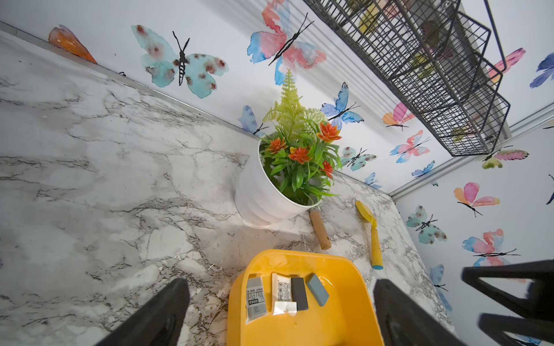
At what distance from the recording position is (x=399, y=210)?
86.6 centimetres

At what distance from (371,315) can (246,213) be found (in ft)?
0.804

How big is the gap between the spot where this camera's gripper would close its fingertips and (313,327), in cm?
28.4

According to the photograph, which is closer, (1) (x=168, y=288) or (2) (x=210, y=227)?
(1) (x=168, y=288)

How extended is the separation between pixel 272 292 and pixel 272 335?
49 millimetres

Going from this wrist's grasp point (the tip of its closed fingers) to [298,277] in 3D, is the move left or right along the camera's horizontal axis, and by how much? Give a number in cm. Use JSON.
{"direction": "right", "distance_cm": 3.2}

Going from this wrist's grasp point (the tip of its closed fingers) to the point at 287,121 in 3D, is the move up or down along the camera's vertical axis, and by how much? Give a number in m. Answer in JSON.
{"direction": "up", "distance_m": 0.129}

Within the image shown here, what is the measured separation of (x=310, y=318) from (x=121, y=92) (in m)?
0.469

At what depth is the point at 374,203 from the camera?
2.322 feet

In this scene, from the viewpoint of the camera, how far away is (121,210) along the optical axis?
0.792 feet

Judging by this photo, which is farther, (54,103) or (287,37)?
(287,37)

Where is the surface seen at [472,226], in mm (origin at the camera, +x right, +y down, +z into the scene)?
(677, 164, 678)

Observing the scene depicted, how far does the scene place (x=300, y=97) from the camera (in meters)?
0.456

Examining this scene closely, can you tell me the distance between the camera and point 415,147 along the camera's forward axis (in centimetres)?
66.8

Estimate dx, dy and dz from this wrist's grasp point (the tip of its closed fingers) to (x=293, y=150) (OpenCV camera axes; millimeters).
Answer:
(18, -84, 170)

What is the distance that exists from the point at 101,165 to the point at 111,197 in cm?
4.5

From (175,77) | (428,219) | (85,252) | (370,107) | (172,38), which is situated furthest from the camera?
(428,219)

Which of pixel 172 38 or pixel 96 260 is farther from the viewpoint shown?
pixel 172 38

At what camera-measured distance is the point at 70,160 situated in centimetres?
23.6

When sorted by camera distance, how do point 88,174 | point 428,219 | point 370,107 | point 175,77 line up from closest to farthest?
point 88,174 < point 175,77 < point 370,107 < point 428,219

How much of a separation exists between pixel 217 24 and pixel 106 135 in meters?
0.241

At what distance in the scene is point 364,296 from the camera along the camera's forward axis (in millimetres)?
316

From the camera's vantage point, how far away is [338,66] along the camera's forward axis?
416 millimetres

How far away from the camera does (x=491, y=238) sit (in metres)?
0.637

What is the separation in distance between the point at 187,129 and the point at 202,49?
0.140 m

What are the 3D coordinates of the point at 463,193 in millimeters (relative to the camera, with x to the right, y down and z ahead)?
(680, 59, 717)

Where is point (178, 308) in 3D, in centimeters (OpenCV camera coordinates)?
(-4.5, 5.5, 8.6)
